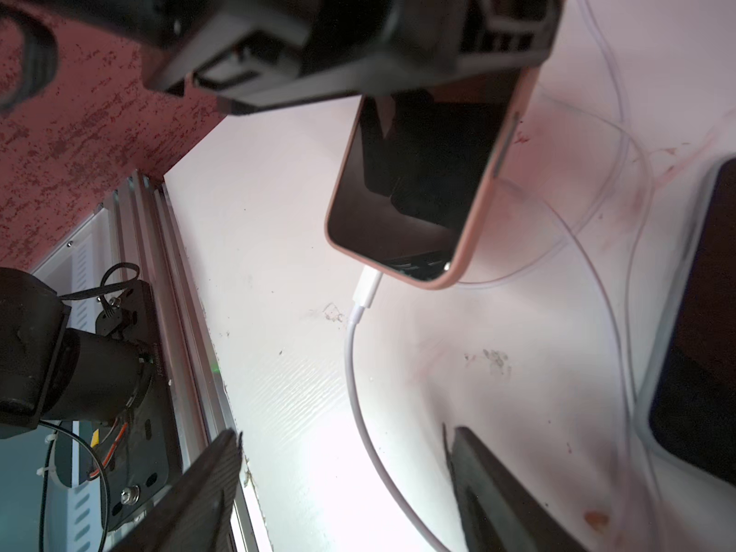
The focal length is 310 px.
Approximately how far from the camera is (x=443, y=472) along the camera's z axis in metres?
0.171

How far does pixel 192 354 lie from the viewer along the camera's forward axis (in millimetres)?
266

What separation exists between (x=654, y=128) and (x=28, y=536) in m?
0.556

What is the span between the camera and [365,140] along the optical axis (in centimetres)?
14.8

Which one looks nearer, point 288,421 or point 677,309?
point 677,309

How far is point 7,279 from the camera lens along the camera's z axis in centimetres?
17.2

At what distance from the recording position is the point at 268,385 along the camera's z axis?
0.743 ft

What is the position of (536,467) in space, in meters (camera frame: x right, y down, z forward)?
(0.081, 0.087, 0.160)

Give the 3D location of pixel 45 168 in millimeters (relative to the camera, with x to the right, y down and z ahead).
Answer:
(-427, -133, 367)

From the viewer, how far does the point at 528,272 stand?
197 mm

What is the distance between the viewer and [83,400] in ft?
0.687

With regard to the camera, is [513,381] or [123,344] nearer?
[513,381]

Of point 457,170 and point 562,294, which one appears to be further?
point 562,294

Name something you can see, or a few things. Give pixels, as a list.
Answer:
- white charging cable [351, 373]

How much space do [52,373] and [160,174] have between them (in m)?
0.352

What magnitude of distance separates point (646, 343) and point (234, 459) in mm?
193

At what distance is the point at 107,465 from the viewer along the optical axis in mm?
229

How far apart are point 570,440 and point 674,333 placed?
6.6 cm
